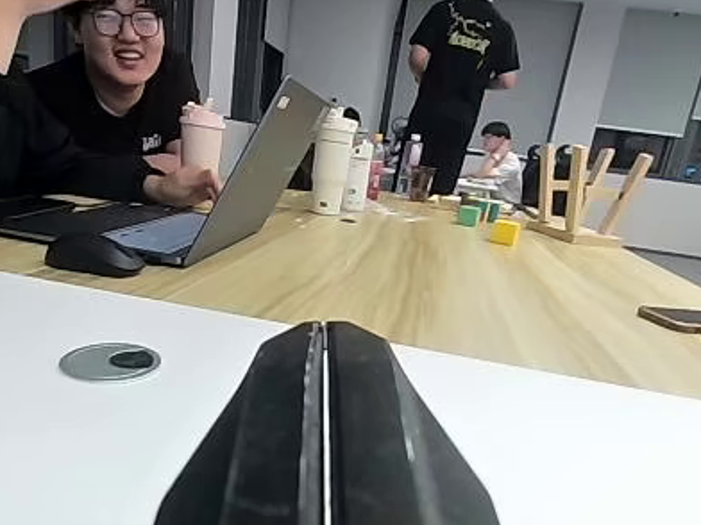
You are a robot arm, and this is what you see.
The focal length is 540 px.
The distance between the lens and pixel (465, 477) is 6.3 cm.
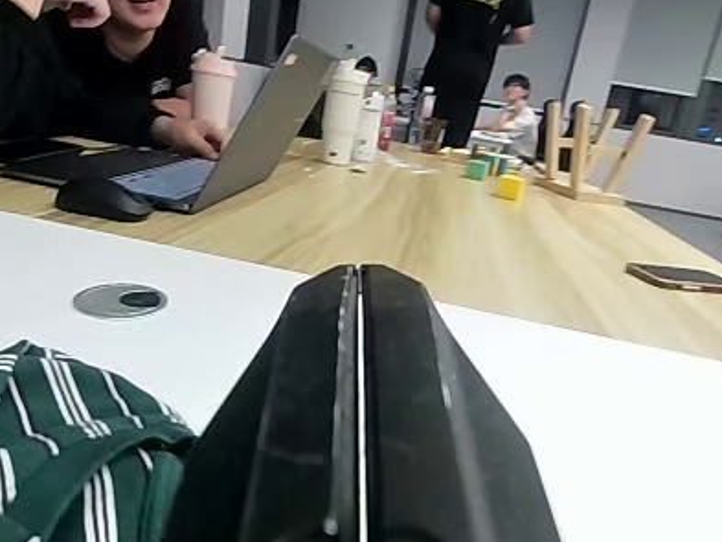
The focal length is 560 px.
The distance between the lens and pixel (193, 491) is 5.9 cm.
